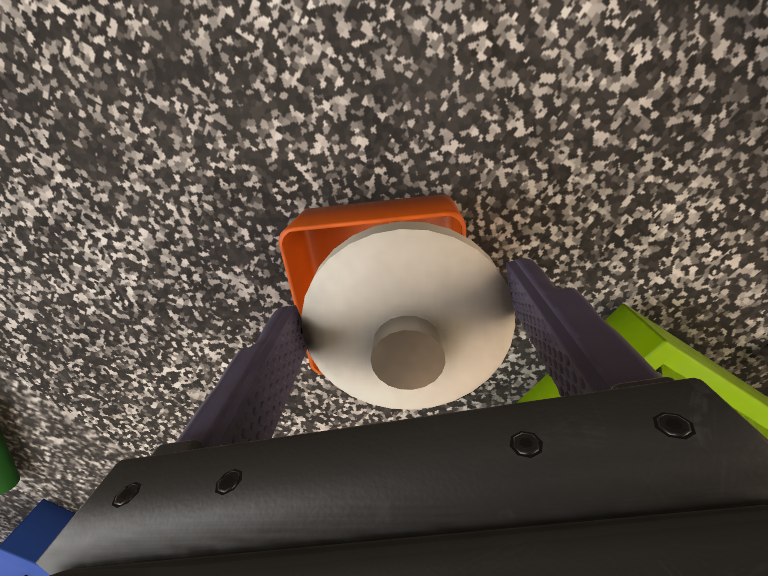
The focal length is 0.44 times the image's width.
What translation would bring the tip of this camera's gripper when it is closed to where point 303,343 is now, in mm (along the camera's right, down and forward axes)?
(-42, 17, 2)

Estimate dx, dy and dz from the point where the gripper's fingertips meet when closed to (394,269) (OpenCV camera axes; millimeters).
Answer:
(-4, -14, -22)

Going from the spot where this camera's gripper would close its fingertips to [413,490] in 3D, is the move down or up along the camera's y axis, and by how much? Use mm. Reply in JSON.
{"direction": "down", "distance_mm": 23}

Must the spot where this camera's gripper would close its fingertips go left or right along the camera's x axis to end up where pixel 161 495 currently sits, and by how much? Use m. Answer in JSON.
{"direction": "left", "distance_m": 0.047}

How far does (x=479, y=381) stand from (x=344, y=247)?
0.08m

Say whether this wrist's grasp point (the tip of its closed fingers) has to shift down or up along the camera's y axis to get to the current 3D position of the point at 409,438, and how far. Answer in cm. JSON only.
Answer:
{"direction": "down", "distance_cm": 1.9}

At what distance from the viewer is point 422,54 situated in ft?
0.68

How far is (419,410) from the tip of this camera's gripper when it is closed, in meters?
0.21

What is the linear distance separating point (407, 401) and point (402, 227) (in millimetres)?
78

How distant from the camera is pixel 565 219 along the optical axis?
0.24m

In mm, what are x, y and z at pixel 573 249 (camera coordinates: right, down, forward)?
(136, -28, 255)

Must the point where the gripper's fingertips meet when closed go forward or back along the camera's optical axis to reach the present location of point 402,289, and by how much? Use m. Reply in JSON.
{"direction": "back", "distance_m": 0.020}

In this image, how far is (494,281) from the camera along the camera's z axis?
0.444ft

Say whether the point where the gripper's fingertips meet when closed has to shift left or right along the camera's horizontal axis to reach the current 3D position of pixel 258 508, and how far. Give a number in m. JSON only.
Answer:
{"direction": "left", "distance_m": 0.027}

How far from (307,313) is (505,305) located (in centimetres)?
8.0

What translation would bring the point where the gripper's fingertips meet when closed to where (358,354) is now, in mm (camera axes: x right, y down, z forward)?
(-18, 20, -7)

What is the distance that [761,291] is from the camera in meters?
0.26

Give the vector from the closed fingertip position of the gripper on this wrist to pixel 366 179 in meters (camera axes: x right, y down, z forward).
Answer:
(-0.019, -0.080, 0.087)

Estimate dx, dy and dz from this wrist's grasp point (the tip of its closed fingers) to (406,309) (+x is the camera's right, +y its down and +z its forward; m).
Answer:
(0.001, 0.001, -0.018)

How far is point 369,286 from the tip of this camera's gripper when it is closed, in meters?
0.03
